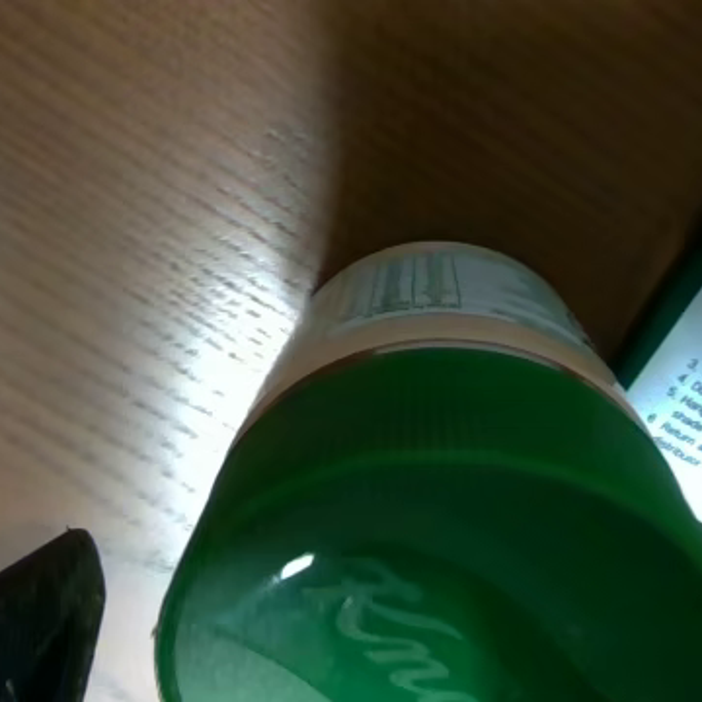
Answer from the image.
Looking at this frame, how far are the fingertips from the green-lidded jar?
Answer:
approx. 40 mm
